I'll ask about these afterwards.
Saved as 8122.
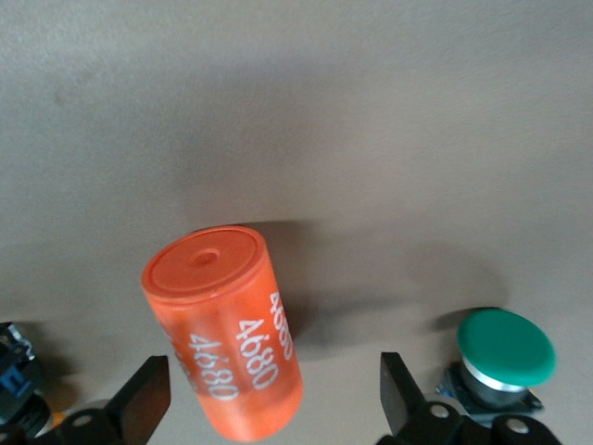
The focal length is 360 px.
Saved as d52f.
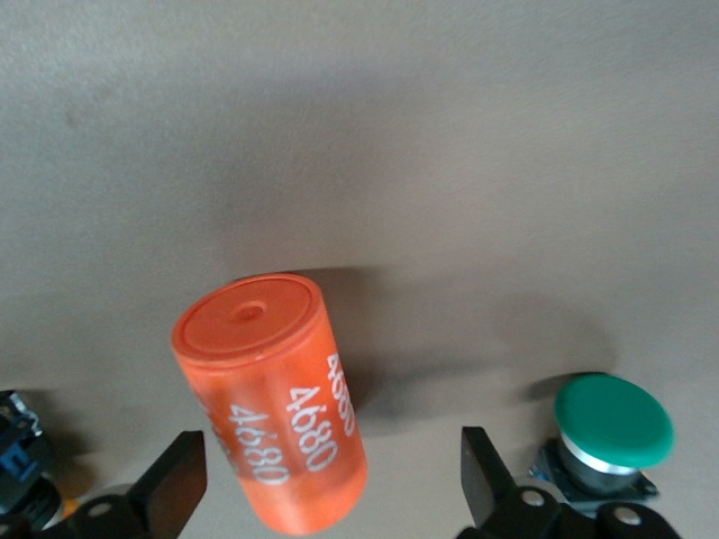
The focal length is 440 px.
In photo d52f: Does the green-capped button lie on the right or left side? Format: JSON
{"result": "right"}
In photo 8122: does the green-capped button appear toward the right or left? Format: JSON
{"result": "right"}
